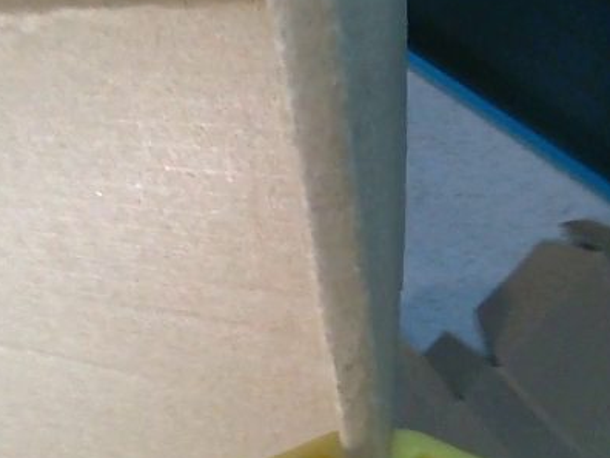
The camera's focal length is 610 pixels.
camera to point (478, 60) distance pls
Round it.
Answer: ~51 cm
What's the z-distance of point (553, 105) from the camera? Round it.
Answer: ~50 cm
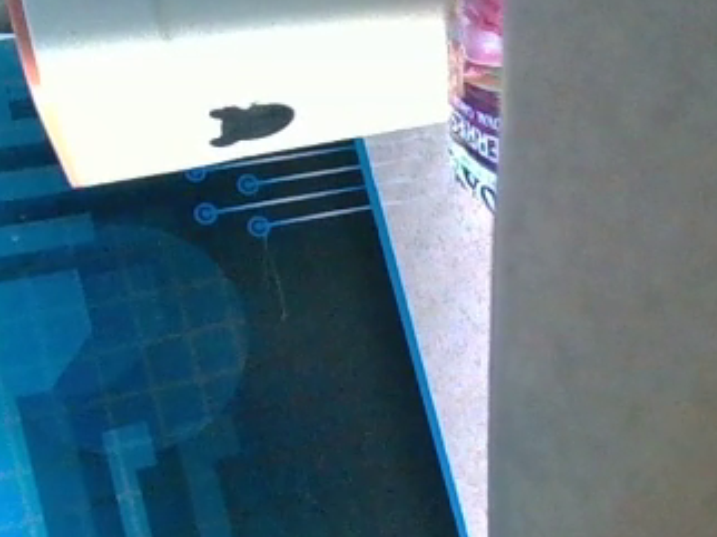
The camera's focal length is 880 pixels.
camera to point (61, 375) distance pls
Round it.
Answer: ~69 cm
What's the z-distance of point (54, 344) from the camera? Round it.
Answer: ~70 cm
